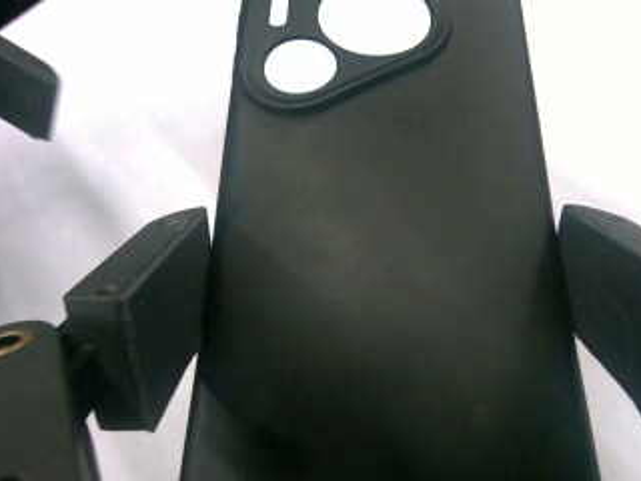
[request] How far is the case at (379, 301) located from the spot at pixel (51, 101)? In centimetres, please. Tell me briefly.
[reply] The Euclidean distance from the case at (379, 301) to the spot at pixel (51, 101) measures 12.9 centimetres.
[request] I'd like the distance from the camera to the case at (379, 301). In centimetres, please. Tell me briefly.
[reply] The camera sees the case at (379, 301) at a depth of 8.9 centimetres.
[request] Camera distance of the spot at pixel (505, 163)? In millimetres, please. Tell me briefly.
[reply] From where the picture was taken, the spot at pixel (505, 163) is about 97 millimetres away.
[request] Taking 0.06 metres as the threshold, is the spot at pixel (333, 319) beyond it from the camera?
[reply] Yes
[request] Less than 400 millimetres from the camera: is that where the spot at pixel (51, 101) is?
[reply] Yes
